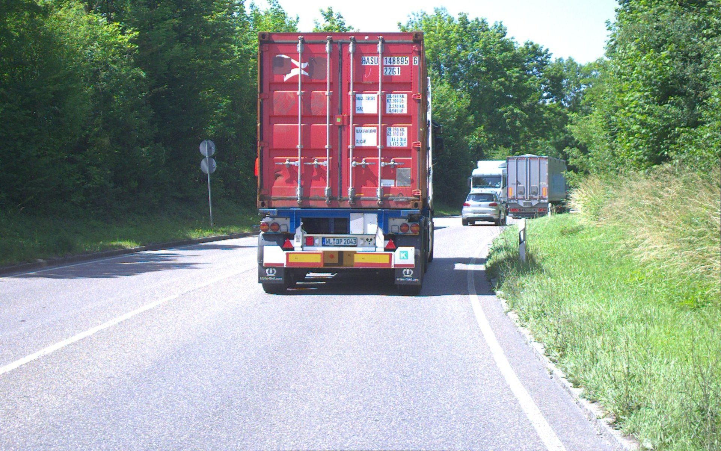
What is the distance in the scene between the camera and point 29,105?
36094mm

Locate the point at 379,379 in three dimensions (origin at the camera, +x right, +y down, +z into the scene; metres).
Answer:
(0.17, 1.21, 9.91)

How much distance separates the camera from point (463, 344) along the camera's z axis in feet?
39.6

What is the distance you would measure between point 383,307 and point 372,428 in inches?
301

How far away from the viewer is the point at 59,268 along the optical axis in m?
22.4

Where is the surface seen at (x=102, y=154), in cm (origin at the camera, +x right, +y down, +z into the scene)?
(-847, -219, 4263)

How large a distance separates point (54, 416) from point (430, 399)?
256 cm

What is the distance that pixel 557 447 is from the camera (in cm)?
735

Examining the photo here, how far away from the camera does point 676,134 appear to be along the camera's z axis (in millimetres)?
27943

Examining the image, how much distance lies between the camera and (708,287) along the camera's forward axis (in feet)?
49.9

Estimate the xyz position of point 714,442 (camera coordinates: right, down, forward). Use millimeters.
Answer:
(1701, 1053, 6152)

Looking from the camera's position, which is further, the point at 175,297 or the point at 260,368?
the point at 175,297

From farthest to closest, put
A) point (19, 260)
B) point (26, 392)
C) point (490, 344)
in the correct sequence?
point (19, 260)
point (490, 344)
point (26, 392)

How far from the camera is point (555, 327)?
12153mm

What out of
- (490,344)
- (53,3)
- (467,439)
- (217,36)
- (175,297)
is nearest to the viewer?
(467,439)

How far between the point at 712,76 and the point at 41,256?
1395 centimetres

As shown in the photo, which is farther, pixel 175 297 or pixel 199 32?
pixel 199 32

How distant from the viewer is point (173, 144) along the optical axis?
4931 cm

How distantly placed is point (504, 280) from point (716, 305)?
605 centimetres

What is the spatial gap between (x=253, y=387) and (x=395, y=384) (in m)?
1.08

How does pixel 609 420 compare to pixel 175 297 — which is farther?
pixel 175 297

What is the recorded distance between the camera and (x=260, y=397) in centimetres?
895

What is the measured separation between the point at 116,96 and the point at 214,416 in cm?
3738
